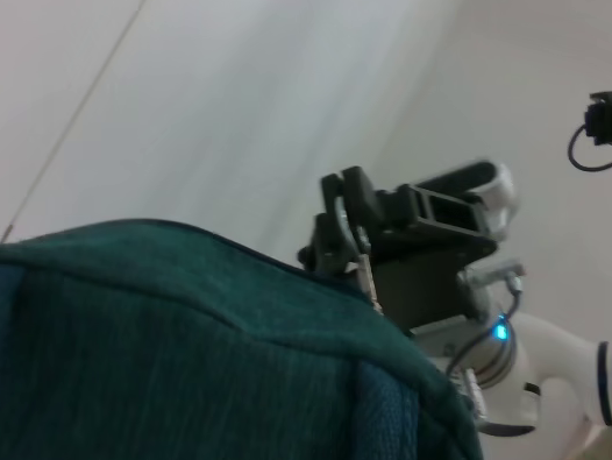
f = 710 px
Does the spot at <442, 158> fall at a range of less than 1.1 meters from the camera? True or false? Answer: False.
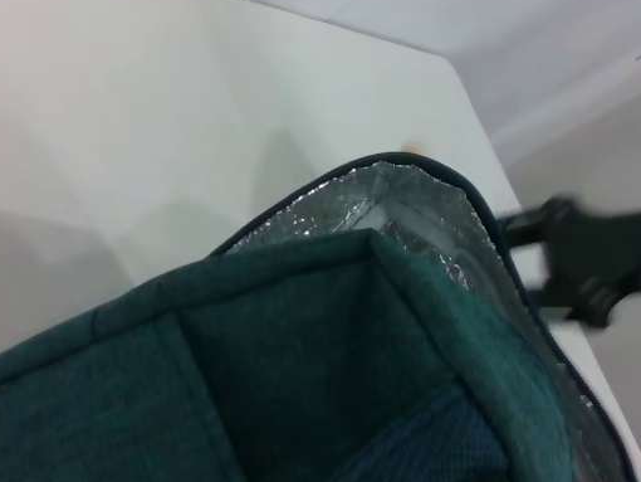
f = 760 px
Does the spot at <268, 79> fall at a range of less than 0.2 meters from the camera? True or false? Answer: False.
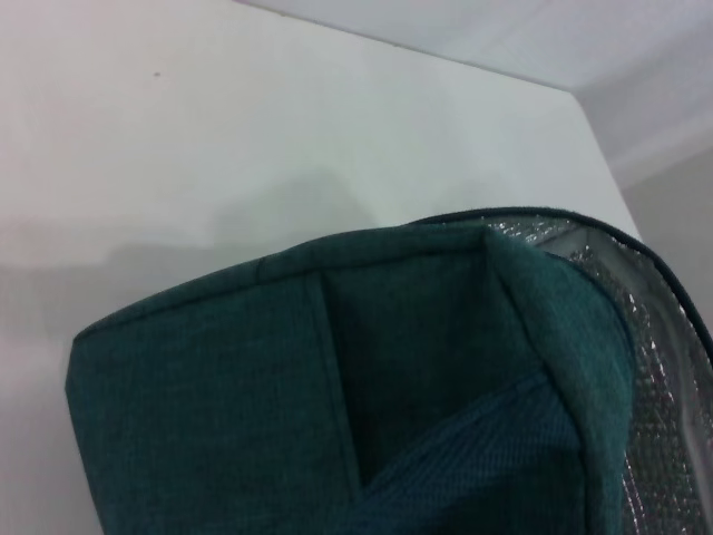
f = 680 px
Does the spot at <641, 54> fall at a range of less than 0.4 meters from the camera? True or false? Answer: False.
